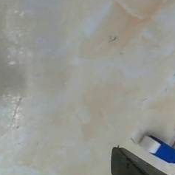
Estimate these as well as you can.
Depth-wise, which is further back, the spot at pixel <26, 92> or the spot at pixel <91, 146>? Tell me briefly.
The spot at pixel <91, 146> is the more distant one.
What depth would a depth sensor at the camera report for the spot at pixel <23, 94>? Tell me briefly.
Around 18.2 cm.
Please compare the spot at pixel <145, 110> and the spot at pixel <28, 29> and say which is nearer to the camera. Tell me briefly.
The spot at pixel <28, 29> is closest.
